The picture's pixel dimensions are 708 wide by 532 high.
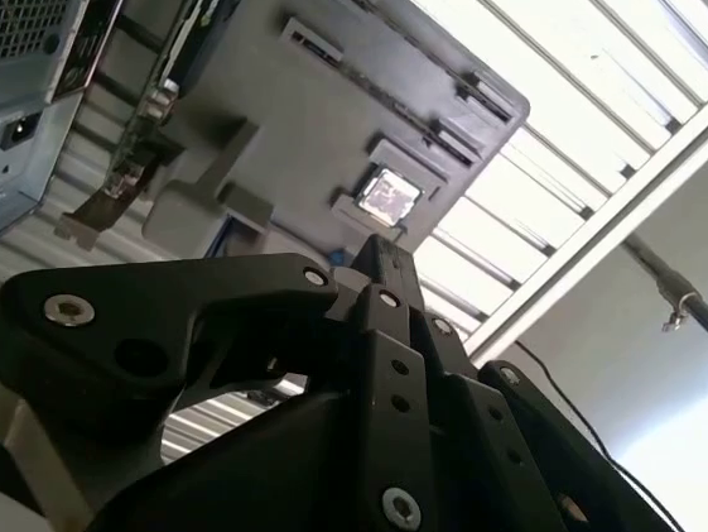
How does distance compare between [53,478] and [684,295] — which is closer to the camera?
[53,478]

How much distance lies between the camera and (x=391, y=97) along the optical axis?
0.321 m

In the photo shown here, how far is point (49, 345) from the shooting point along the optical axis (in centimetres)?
6.5

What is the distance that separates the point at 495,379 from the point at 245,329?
5.7cm

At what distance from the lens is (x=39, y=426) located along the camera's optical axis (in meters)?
0.066

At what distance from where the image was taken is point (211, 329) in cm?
9.0

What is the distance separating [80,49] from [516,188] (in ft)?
0.948

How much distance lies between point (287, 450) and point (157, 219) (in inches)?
6.78

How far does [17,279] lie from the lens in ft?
0.236

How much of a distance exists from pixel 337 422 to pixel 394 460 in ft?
0.049

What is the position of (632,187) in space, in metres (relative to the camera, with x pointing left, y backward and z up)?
(-0.205, -0.360, 0.058)

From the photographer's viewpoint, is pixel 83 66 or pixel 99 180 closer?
pixel 83 66

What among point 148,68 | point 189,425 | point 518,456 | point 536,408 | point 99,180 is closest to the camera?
point 518,456

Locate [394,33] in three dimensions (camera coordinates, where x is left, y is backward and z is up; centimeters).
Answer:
(-2.5, -30.2, 14.0)

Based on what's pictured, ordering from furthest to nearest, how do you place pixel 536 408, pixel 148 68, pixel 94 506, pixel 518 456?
pixel 148 68
pixel 536 408
pixel 518 456
pixel 94 506

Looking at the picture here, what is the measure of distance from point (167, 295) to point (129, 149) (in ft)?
0.737

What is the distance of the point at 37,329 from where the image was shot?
0.216ft

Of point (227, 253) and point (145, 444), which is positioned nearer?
point (145, 444)

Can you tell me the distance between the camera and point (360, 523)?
0.058 m

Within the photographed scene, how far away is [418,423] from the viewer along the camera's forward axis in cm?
7.8

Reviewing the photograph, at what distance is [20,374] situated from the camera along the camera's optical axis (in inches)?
2.62

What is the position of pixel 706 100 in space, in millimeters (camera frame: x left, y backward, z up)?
(-238, -330, 112)

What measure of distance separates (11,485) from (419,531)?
2.27 inches
